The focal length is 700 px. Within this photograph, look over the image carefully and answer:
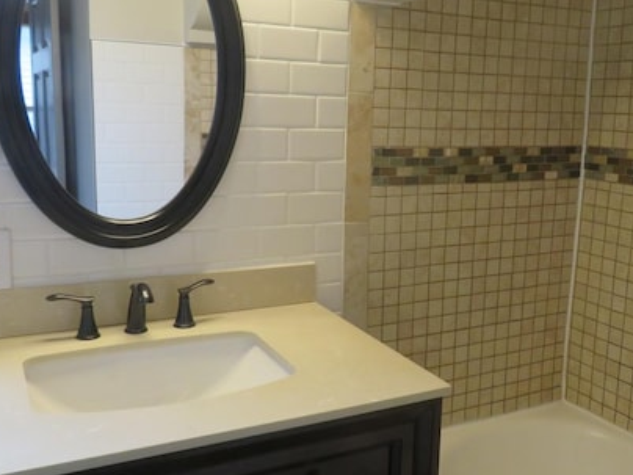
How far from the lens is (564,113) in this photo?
2.15 metres

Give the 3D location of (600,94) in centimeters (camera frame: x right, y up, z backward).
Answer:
(89, 45, -214)

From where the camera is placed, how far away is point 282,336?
1610mm

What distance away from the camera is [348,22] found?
1.80 metres

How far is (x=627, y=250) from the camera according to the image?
82.0 inches

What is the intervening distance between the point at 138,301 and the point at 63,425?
0.44 metres

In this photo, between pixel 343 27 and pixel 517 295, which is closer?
pixel 343 27

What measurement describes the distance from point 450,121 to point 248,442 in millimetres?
1142

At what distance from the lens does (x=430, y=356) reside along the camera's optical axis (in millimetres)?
2097

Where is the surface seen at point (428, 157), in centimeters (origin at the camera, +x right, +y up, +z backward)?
(32, 23, -196)

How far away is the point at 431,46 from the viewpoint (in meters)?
1.91

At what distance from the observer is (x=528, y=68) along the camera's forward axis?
2064 mm

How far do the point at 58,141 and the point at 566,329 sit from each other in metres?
1.68

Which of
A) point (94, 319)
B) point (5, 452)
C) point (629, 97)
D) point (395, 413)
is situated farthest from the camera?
point (629, 97)

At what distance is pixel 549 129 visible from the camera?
2.14 m

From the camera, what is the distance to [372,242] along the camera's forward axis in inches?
76.3

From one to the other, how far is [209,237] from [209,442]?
67cm

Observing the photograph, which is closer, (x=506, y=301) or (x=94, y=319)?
(x=94, y=319)

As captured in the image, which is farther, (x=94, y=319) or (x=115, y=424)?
(x=94, y=319)

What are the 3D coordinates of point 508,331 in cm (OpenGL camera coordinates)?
(62, -30, -222)

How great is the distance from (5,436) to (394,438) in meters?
0.66

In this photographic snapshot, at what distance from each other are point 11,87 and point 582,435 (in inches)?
73.7

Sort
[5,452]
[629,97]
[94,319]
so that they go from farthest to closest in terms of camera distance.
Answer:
[629,97] > [94,319] > [5,452]
